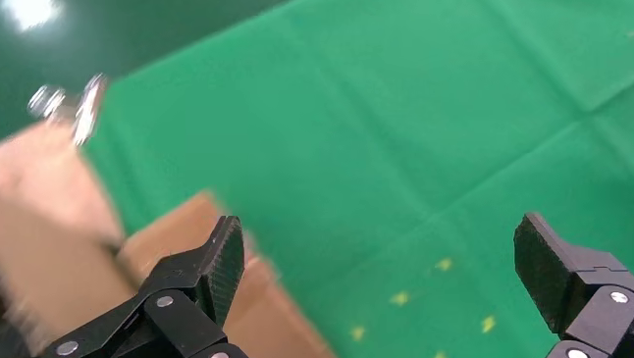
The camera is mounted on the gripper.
- Find the distance between point (339, 354) and the camera. Measure in centimeters.
- roughly 44 cm
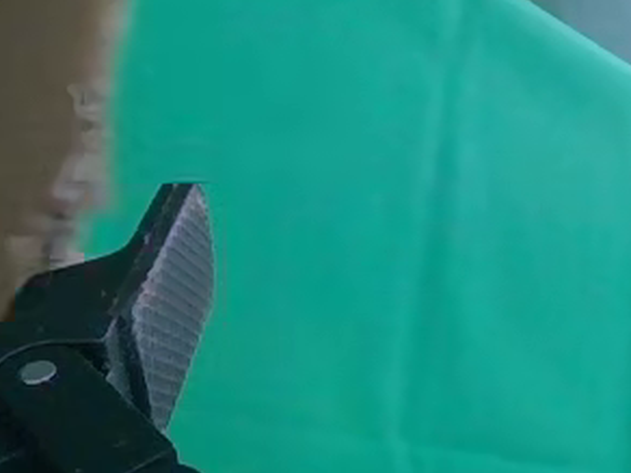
- Find the distance between point (301, 113) and the camera. Measure in centimeters.
- roughly 54 cm
